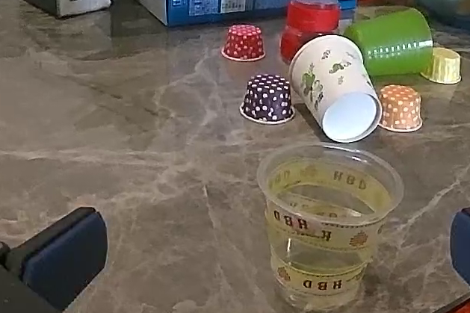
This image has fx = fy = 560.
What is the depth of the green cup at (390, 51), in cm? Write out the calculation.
Real span ≈ 6.5 cm
Opposite edges: (382, 15), (396, 74)
Span in the image = √((396 - 382)² + (74 - 15)²) = 61 px
Distance from the camera = focal length × real span / span in the image = 560 × 6.5 / 61 = 59.7 cm
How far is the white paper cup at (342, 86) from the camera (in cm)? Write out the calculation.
Real span ≈ 5.8 cm
Opposite edges: (305, 101), (368, 76)
Span in the image = √((368 - 305)² + (101 - 76)²) = 68 px
Distance from the camera = focal length × real span / span in the image = 560 × 5.8 / 68 = 47.8 cm
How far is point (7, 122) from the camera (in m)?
0.45
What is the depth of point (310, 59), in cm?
49.0
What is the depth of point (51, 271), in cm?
10.6
